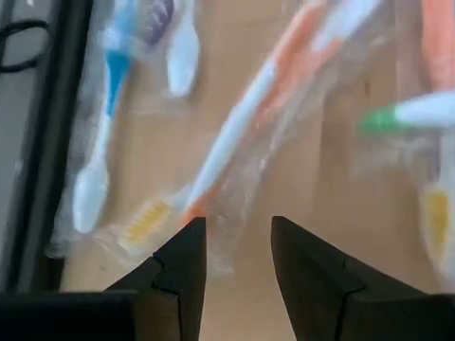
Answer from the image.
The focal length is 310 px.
Straight-line range from the fingertips to the toothbrush @ (448, 200): 3.0in.
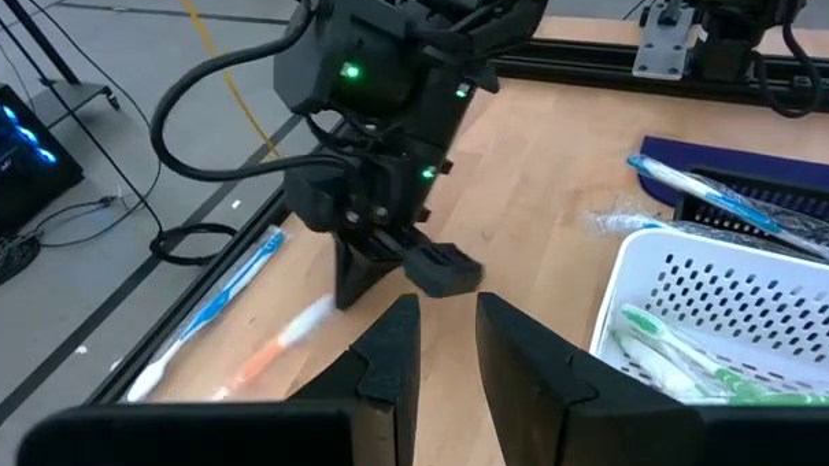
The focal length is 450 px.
Straight-line range from the fingertips to the toothbrush @ (150, 377): 12.5in.
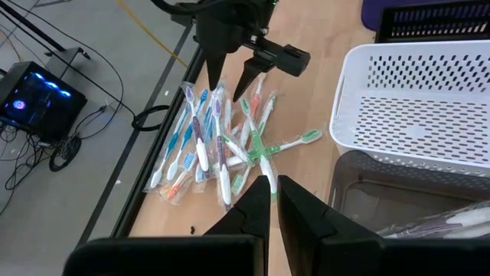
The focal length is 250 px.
Straight-line range from the fingertips to the toothbrush @ (157, 175): 14.2in.
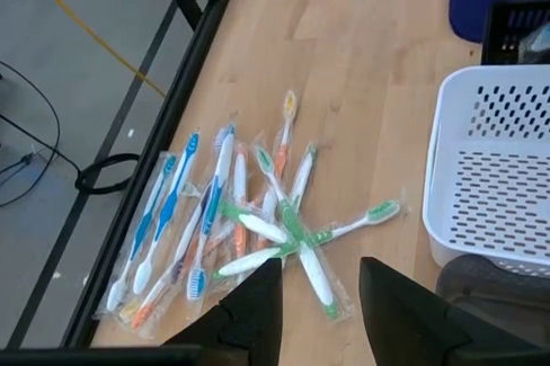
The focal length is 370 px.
Straight-line range from the fingertips to the black frame rail: 13.6in.
